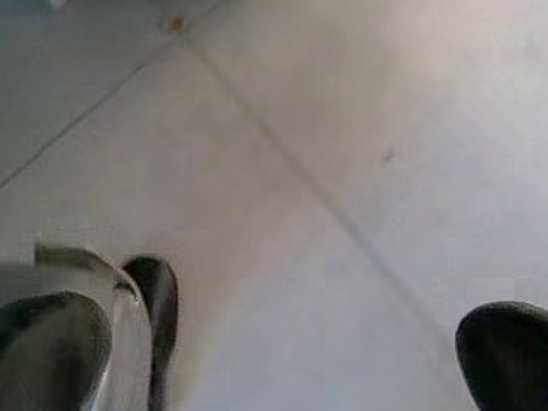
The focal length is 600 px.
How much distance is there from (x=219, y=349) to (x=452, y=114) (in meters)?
0.379

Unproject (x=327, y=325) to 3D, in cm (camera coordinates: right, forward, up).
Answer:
(6.0, 67.3, -13.6)

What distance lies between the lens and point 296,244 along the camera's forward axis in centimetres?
67.4

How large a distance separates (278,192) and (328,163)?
66 mm

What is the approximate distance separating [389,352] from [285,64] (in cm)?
34.7

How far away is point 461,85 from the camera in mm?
715

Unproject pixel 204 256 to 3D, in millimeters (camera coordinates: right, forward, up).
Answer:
(-77, 659, -57)

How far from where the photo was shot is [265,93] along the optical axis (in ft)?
2.233

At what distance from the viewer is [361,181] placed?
2.260 feet

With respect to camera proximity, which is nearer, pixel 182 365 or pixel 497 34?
pixel 182 365

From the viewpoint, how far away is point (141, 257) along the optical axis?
0.641m

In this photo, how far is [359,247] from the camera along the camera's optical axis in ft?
2.243

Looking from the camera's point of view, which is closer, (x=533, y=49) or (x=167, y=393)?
(x=167, y=393)

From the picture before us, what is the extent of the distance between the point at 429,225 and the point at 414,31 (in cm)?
22.3

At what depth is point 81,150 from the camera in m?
0.649

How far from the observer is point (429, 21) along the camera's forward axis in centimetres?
71.6

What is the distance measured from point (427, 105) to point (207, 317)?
34.8cm

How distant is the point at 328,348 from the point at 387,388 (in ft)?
0.272

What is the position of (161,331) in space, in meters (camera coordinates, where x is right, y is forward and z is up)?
(-0.119, 0.618, -0.134)

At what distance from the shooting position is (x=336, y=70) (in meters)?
0.694
